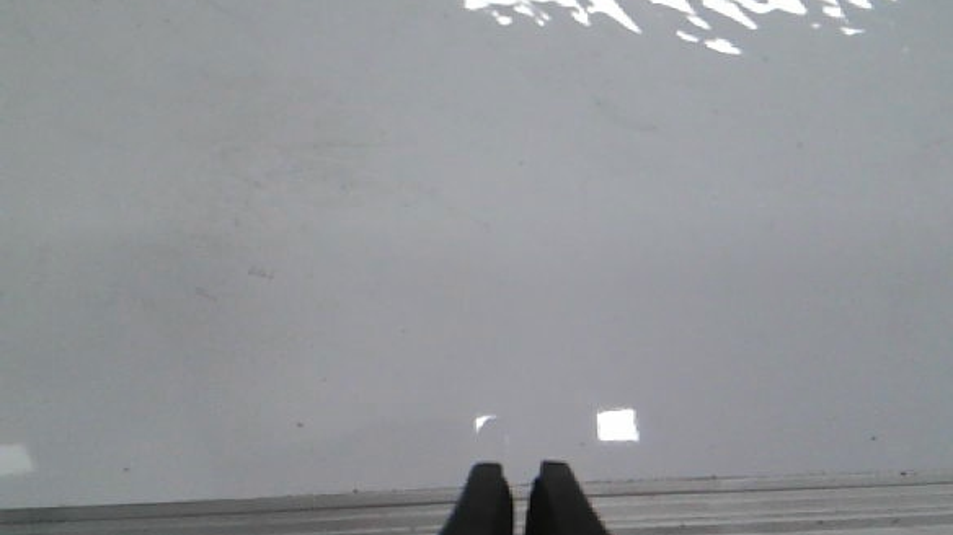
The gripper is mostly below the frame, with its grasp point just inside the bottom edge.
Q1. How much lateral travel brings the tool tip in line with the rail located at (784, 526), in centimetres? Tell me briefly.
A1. For the rail located at (784, 526): 5.9 centimeters right.

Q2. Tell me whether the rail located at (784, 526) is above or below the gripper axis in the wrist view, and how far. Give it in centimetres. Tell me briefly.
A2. Target offset 4.0 centimeters down.

